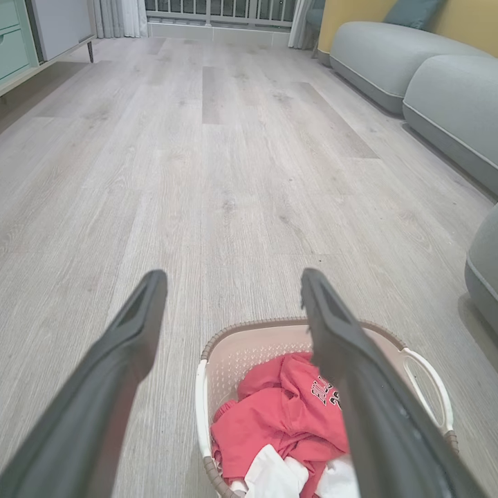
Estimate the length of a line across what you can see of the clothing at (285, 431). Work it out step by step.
Physical span ≈ 16.2 cm
Edges: (237, 391), (325, 464)
Span in the image = √((325 - 237)² + (464 - 391)²) = 114 px
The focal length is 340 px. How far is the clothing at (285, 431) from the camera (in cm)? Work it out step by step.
Distance from the camera = focal length × physical span / span in the image = 340 × 16.2 / 114 = 48.3 cm
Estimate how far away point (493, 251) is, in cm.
64.2
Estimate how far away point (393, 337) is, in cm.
50.3
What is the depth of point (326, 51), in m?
2.906
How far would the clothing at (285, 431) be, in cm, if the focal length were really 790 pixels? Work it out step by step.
Distance from the camera = focal length × physical span / span in the image = 790 × 16.2 / 114 = 112.3 cm
